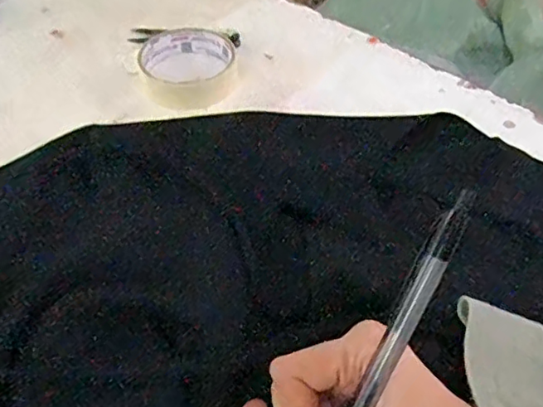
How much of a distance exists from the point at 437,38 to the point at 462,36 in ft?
0.117

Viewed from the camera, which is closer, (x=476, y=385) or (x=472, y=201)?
(x=476, y=385)

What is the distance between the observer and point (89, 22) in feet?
1.783

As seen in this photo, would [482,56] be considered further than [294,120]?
Yes

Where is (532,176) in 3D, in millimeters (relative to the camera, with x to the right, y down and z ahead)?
(185, -19, 393)

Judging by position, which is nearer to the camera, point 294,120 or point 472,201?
point 472,201

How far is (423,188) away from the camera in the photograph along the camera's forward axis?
39.6 centimetres

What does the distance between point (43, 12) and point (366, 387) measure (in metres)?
0.496

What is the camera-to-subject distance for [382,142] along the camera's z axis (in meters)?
0.425

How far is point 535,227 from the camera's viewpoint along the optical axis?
37.1cm

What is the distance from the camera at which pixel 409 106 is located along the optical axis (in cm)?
45.8

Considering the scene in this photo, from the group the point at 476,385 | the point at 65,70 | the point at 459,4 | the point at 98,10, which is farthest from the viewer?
the point at 459,4

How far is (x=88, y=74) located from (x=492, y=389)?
405mm

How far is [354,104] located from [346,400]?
0.946 feet

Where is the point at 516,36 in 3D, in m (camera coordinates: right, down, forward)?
(0.354, -0.240, 0.803)

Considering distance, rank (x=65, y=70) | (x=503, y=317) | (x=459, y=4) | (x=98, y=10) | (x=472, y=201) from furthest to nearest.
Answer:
1. (x=459, y=4)
2. (x=98, y=10)
3. (x=65, y=70)
4. (x=472, y=201)
5. (x=503, y=317)

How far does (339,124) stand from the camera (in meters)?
0.442

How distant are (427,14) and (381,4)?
2.83 inches

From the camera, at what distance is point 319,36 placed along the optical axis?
52.3cm

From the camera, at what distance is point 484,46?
0.824 metres

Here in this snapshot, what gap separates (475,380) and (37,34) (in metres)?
0.480

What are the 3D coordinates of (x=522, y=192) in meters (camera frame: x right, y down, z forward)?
(0.173, -0.007, 0.384)

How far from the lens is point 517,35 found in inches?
31.61
